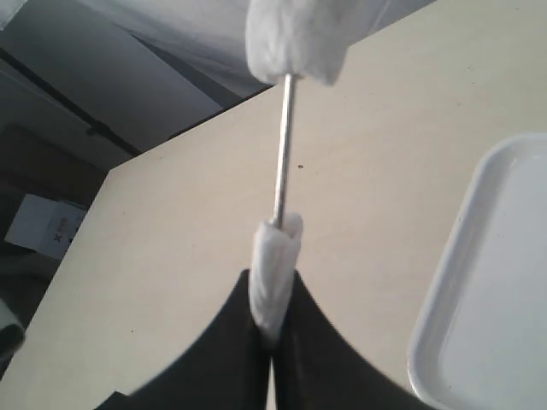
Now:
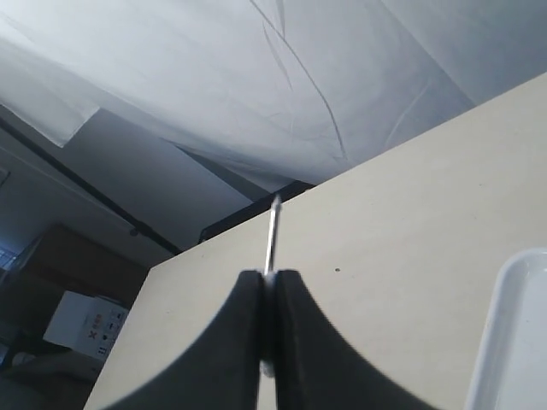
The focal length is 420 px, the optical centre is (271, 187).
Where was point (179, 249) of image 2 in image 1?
[137, 151]
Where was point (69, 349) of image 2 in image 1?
[33, 251]
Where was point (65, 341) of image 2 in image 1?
[28, 244]
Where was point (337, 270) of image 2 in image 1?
[300, 166]
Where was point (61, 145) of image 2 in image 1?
[2, 28]
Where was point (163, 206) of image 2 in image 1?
[126, 108]
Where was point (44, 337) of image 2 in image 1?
[6, 239]
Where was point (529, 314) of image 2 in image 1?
[507, 208]
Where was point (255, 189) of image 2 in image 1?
[225, 93]
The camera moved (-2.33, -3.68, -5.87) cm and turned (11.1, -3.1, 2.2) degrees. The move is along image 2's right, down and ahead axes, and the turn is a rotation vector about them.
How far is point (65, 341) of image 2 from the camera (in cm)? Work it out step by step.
In image 1: (28, 244)
Lens distortion: small
Corrected for the turn = (28, 244) rotated by (-11.1, 3.1, -2.2) degrees = (51, 336)
Shift in x = 51 − 65 = -14 px
Pixels from centre = 51 − 271 = -220 px
Depth = (focal length × move right − pixels from centre × move ahead) ÷ shift = (420 × (-2.33) − (-220) × (-5.87)) ÷ (-14) = (-978.6 − 1291.4) ÷ (-14) = -2270 ÷ (-14) = 162.1 cm
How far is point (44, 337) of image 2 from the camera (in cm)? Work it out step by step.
In image 1: (6, 239)
Lens distortion: small
Corrected for the turn = (6, 239) rotated by (-11.1, 3.1, -2.2) degrees = (29, 332)
Shift in x = 29 − 44 = -15 px
Pixels from centre = 29 − 271 = -242 px
Depth = (focal length × move right − pixels from centre × move ahead) ÷ shift = (420 × (-2.33) − (-242) × (-5.87)) ÷ (-15) = (-978.6 − 1420.54) ÷ (-15) = -2399.14 ÷ (-15) = 159.9 cm
